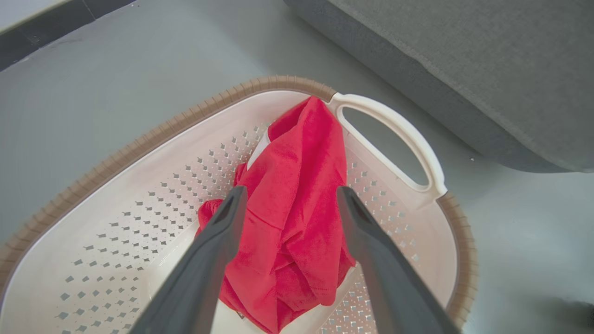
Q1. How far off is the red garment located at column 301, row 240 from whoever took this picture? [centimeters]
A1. ~19.3 cm

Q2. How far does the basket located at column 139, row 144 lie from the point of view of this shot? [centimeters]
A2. ~15.6 cm

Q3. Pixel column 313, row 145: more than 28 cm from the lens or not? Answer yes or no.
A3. No

